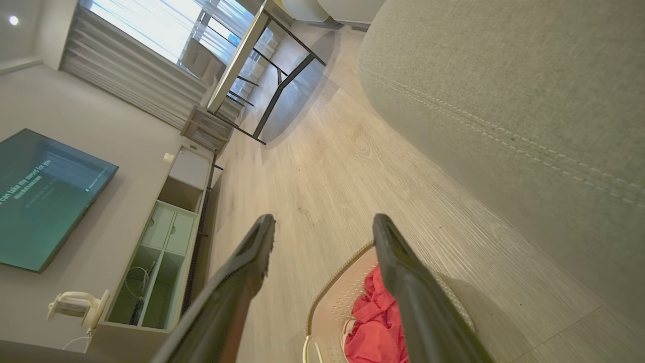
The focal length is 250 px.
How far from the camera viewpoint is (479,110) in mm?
223

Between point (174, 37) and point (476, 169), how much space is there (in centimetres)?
433.3

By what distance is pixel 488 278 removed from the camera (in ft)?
1.45

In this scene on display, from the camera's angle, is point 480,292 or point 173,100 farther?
point 173,100

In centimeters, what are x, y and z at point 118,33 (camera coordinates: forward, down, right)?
(321.4, -196.2, -270.8)

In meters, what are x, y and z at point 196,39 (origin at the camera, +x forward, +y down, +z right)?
(3.463, -1.989, -1.758)

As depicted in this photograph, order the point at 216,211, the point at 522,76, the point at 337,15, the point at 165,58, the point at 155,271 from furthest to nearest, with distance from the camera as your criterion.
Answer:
the point at 165,58, the point at 216,211, the point at 155,271, the point at 337,15, the point at 522,76

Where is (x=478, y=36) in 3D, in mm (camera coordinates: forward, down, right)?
(227, -134, 145)

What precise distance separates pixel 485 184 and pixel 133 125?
13.813ft

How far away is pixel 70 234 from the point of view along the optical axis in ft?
6.34

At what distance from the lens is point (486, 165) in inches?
9.87

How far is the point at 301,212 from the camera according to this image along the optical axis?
106.5 cm

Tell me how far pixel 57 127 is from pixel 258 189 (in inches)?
106.50

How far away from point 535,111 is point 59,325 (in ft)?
7.74

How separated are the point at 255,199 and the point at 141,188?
1.88m

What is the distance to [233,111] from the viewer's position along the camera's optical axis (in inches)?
142.00

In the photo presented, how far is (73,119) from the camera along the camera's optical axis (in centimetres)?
280.3

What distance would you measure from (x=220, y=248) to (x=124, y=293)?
65.2 centimetres

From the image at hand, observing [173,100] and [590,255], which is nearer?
[590,255]

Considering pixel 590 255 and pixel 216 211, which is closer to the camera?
pixel 590 255

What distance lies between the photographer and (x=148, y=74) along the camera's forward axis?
11.471 feet

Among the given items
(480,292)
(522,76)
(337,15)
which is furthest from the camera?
(337,15)

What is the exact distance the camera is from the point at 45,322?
4.766 feet
